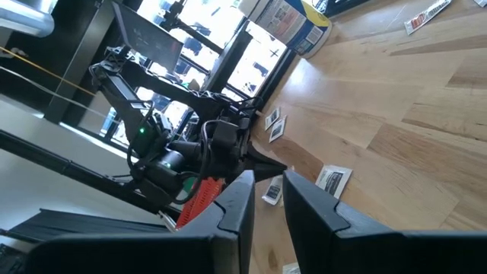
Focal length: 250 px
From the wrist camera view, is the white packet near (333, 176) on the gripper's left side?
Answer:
No.
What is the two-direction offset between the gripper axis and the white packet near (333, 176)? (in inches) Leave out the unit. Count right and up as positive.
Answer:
[3.9, -4.0]
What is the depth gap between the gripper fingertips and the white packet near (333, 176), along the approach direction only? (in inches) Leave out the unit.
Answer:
7.4
